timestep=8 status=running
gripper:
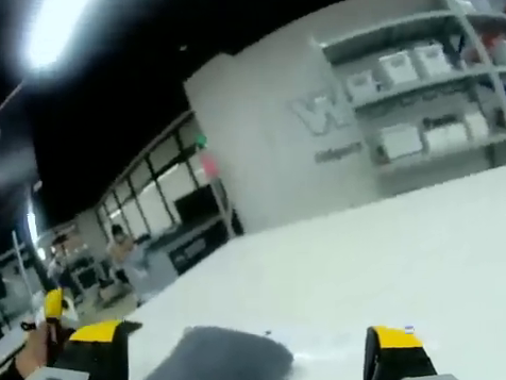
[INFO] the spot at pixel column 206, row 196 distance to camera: 11.6ft.
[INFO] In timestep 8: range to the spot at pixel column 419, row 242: 1.2ft.
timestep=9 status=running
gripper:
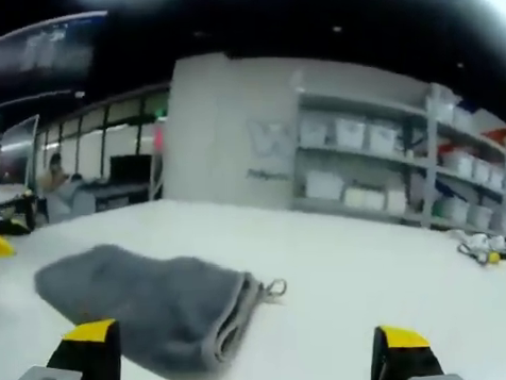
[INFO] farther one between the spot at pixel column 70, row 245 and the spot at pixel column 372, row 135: The spot at pixel column 372, row 135.
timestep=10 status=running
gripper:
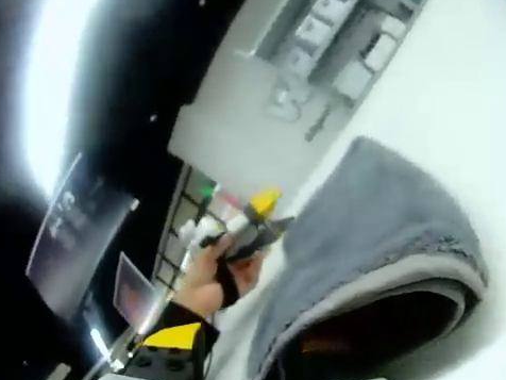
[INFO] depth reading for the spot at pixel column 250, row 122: 9.4ft.
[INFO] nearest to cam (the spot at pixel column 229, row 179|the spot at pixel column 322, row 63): The spot at pixel column 322, row 63.
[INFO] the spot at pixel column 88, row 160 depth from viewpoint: 2.2ft.
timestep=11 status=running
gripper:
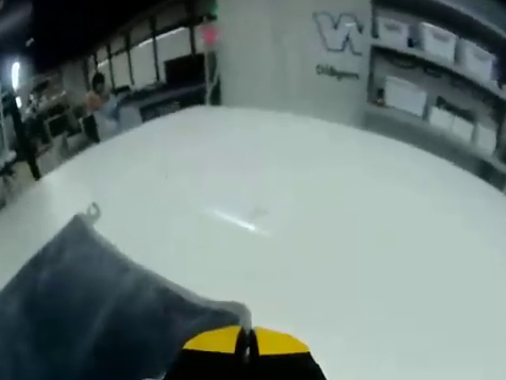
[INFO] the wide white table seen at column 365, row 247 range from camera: 0.8ft.
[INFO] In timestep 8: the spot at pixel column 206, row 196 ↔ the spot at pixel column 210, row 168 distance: 1.8ft.
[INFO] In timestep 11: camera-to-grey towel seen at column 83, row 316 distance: 0.5ft.
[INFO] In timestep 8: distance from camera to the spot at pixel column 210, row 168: 10.6ft.
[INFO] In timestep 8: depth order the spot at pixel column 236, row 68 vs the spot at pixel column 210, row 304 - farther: The spot at pixel column 236, row 68.
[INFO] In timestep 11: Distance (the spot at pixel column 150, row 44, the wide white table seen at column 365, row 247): 15.9ft.
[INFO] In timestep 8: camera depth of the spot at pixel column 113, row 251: 8.7ft.
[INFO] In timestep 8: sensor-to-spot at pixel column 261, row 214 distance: 9.9ft.
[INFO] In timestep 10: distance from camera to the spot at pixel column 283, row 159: 9.5ft.
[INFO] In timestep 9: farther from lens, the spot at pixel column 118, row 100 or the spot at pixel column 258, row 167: The spot at pixel column 118, row 100.
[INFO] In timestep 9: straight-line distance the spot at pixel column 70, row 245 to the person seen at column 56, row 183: 8.7ft.
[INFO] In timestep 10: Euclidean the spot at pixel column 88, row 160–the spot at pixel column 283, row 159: 8.0ft.
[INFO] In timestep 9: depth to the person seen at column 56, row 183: 6.9ft.
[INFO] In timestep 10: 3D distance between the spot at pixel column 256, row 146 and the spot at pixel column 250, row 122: 1.1ft.
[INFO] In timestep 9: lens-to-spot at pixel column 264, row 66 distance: 9.6ft.
